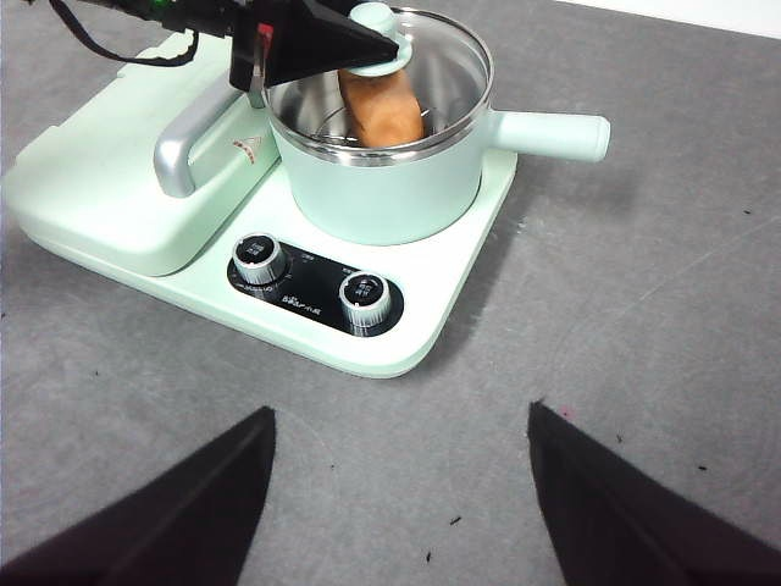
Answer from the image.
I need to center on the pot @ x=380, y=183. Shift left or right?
left
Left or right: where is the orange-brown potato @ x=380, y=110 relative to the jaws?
left
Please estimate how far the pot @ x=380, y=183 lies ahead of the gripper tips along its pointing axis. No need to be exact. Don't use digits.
two hundred fifty-three millimetres
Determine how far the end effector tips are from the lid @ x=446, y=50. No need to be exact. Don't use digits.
three hundred fifty-four millimetres
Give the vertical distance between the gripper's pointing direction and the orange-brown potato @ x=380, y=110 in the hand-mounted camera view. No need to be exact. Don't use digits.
up: fifty-one millimetres
